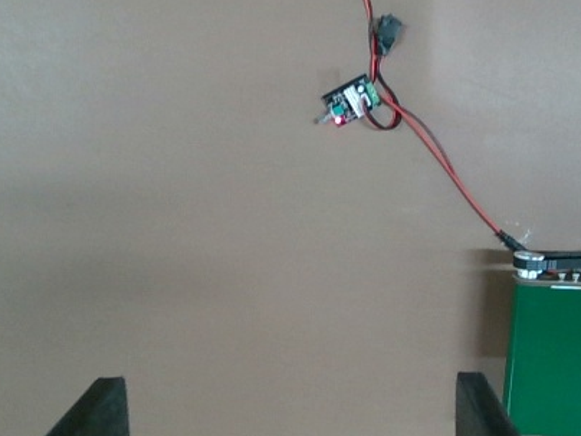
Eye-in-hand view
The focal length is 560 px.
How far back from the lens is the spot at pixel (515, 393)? 529mm
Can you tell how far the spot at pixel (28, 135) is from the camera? 558mm
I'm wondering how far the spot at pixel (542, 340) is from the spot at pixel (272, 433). 295mm
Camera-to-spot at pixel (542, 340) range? 520mm
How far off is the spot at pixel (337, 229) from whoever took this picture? 572mm
